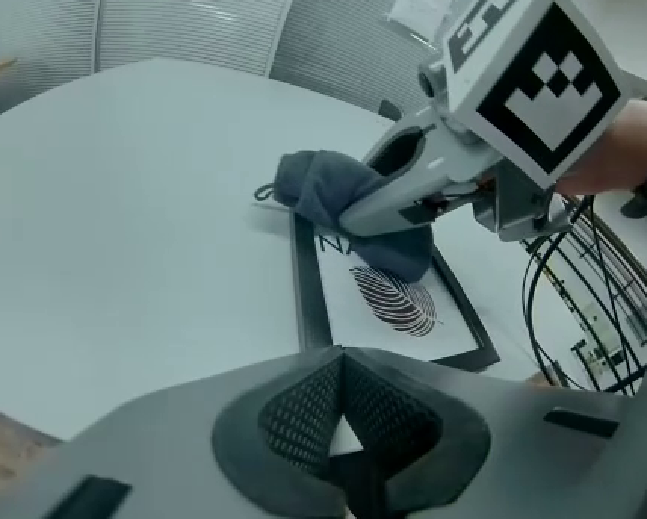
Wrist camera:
Question: Depth reading at the point at 428,85?
Answer: 4.4 in

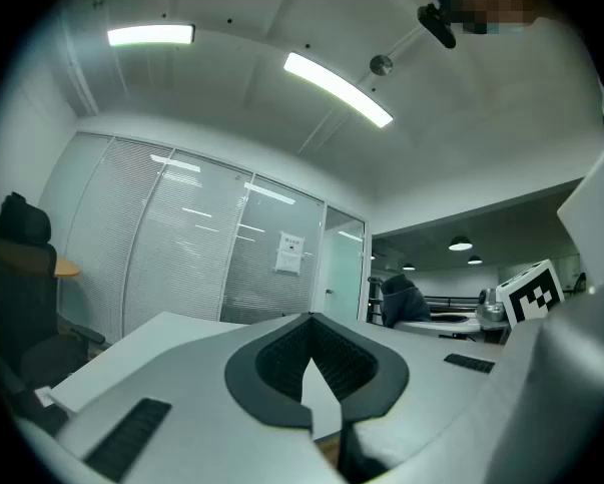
Question: Depth reading at the point at 258,173?
Answer: 77.1 in

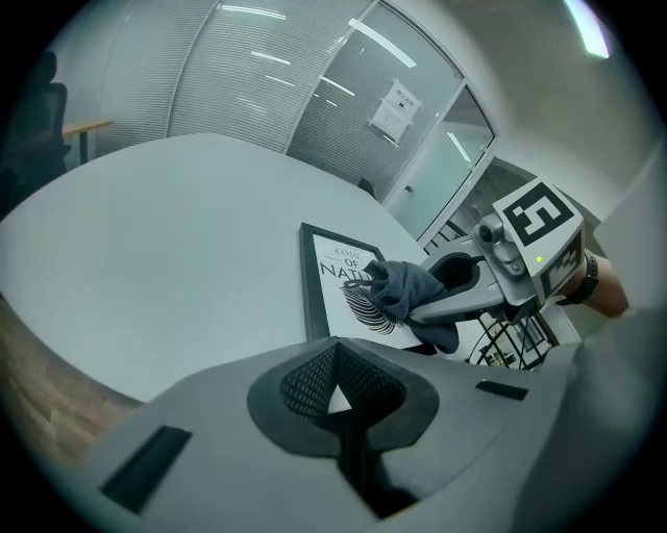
Question: Depth reading at the point at 414,299?
Answer: 5.9 in

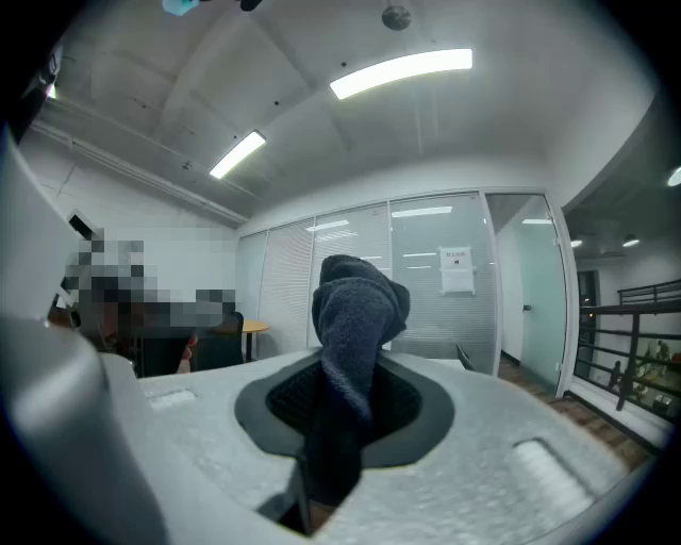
Question: Depth reading at the point at 286,244?
Answer: 106.6 in

